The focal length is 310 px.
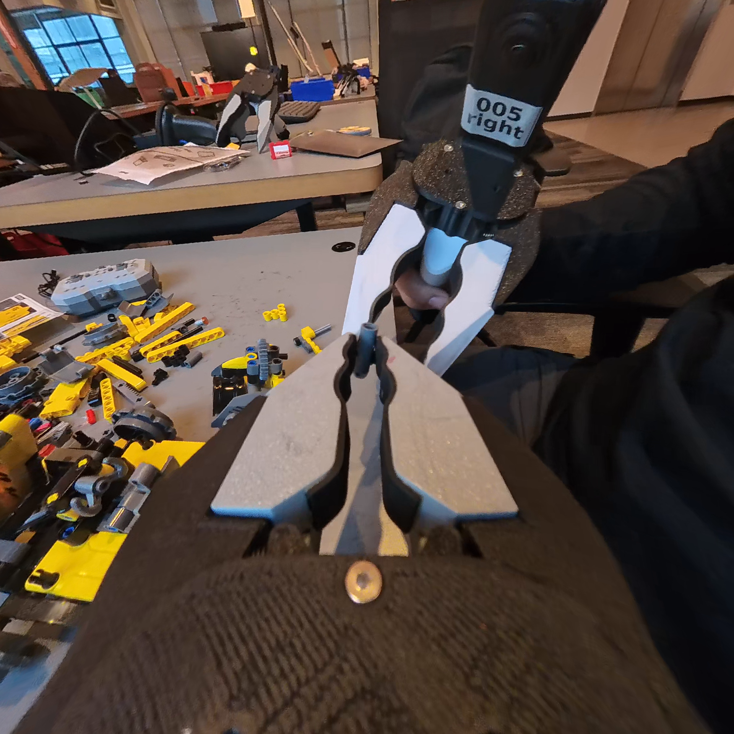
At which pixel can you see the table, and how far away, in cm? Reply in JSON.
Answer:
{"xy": [238, 278], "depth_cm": 40.7}

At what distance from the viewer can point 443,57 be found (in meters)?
0.77

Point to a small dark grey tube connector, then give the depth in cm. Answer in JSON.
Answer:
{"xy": [364, 349], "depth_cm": 13.8}

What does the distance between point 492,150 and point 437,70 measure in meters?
0.86

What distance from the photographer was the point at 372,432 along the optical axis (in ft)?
0.70

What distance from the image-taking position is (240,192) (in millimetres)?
466

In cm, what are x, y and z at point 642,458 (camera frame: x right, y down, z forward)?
(15.2, 5.0, 17.0)

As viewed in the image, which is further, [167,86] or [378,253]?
[167,86]

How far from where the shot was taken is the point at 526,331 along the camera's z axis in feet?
4.19

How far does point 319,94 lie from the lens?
7.309 ft

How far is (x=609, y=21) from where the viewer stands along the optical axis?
3.77 m

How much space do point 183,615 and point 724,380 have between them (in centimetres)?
23.4

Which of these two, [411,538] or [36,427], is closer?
[411,538]

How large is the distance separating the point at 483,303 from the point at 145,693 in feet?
0.54

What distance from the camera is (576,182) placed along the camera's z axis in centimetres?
257.7

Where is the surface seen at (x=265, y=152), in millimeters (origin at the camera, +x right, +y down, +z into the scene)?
(-203, -429, 616)

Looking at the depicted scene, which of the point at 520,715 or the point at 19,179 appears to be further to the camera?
the point at 19,179

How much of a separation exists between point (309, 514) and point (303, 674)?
0.097ft

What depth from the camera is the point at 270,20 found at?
4.67 m
